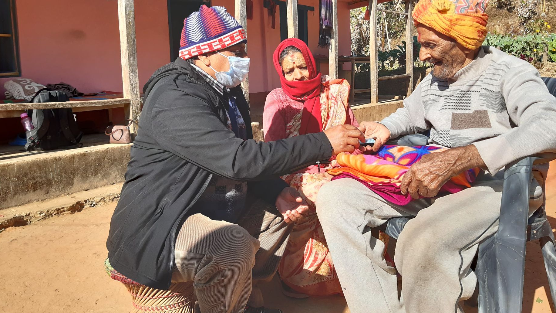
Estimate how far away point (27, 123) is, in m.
5.53
